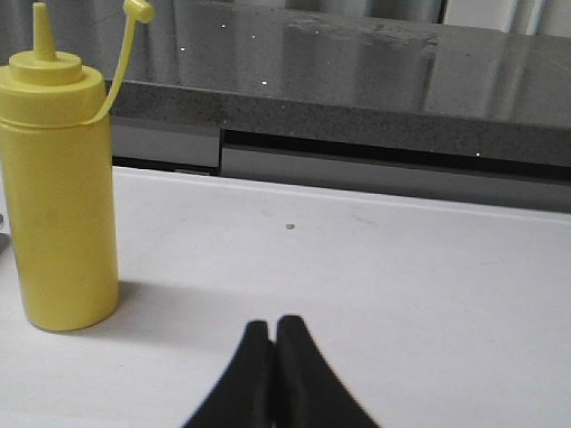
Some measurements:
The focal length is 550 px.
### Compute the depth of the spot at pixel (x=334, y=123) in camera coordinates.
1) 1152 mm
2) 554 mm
2) 554 mm

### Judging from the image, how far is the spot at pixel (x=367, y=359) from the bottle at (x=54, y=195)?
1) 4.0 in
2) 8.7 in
2) 8.7 in

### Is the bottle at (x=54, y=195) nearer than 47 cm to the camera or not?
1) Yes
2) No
1) Yes

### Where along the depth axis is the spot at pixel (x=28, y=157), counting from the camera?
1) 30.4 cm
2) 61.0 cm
1) 30.4 cm

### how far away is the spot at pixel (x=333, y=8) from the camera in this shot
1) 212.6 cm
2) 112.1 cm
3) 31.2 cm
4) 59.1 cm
2) 112.1 cm

